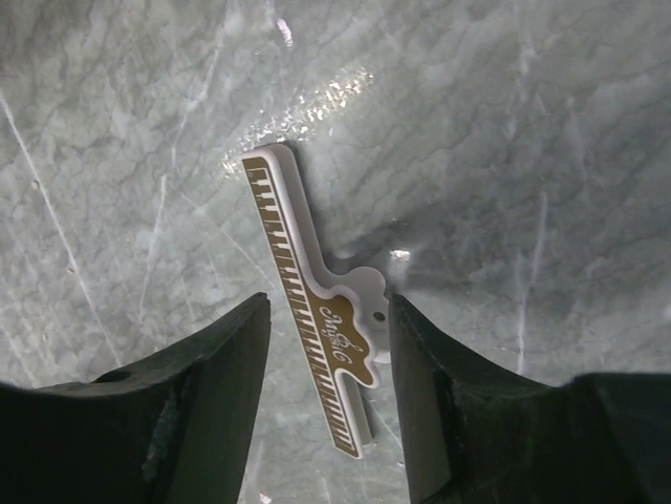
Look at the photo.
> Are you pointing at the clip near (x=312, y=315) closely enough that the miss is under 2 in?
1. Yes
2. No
1. Yes
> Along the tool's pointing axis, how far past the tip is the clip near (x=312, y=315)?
6 mm
